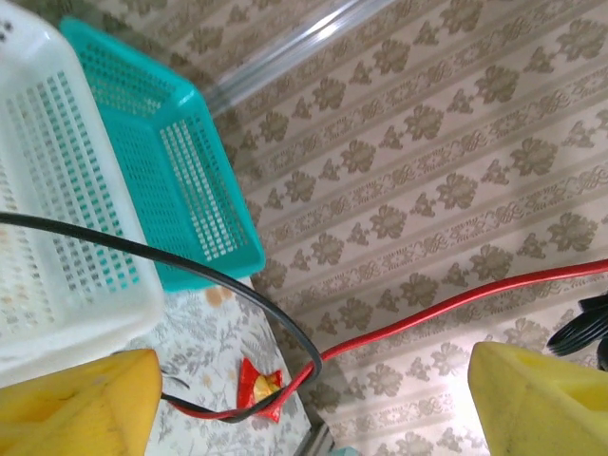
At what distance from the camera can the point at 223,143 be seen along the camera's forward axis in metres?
0.826

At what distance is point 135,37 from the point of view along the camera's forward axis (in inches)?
22.52

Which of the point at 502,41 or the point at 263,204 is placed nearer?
the point at 502,41

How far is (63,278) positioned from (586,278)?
751 mm

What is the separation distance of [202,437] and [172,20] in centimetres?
61.0

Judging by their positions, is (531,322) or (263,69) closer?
(531,322)

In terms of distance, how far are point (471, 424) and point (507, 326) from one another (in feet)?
0.643

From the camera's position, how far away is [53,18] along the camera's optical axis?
0.483 m

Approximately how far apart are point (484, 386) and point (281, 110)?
0.752 metres

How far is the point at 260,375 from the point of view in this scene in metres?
0.604

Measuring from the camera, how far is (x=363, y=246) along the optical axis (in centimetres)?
73.0

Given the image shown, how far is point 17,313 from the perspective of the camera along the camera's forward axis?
1.130 feet

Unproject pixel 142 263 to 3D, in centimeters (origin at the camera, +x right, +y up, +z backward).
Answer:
(-16.5, -3.5, -36.9)

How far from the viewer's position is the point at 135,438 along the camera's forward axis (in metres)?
0.083

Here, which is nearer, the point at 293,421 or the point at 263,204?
the point at 293,421

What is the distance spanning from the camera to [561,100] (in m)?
0.607

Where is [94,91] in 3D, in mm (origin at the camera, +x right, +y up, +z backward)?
(-308, 198, -530)
